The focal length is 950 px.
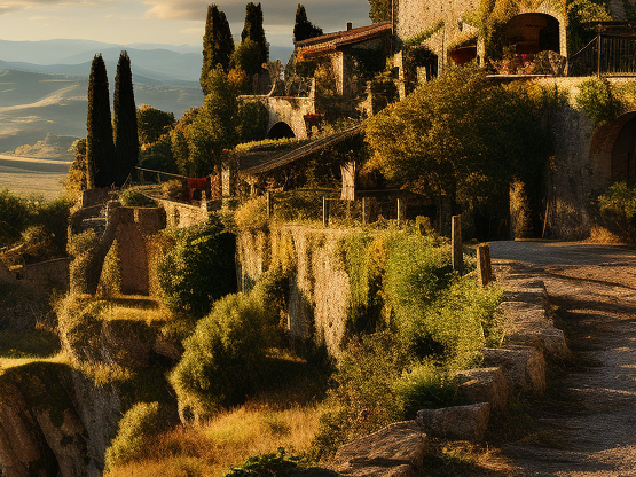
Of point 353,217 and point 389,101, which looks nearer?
point 353,217

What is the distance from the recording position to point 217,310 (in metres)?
26.8

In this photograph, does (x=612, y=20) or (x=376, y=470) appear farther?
(x=612, y=20)

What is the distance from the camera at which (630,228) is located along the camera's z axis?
29.9 m

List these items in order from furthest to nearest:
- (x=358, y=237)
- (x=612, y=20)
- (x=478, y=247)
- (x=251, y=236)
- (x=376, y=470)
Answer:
1. (x=612, y=20)
2. (x=251, y=236)
3. (x=358, y=237)
4. (x=478, y=247)
5. (x=376, y=470)

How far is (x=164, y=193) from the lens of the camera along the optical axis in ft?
127

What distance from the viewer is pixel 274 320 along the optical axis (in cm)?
2652

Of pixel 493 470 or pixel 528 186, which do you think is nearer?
pixel 493 470

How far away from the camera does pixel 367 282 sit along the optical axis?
2184cm

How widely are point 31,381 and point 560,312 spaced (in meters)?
24.6

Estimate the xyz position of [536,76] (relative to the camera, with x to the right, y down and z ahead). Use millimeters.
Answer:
(7734, -5859, 34797)

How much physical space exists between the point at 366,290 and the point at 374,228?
5.38ft

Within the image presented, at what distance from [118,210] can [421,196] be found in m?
12.8

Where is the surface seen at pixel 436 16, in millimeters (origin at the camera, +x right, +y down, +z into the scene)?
(5468, -10436, 44723)

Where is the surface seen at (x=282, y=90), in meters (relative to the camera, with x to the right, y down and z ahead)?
(-1.84, -7.54, 47.75)

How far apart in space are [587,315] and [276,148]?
2432 centimetres

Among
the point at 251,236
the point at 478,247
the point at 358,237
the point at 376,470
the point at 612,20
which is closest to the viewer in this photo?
the point at 376,470

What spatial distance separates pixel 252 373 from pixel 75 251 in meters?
17.0

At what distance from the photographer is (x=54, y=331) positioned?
41329 millimetres

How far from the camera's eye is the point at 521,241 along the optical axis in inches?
1220

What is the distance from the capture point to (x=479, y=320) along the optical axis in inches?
595

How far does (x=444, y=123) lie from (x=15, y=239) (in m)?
25.9

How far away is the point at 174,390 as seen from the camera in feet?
99.8
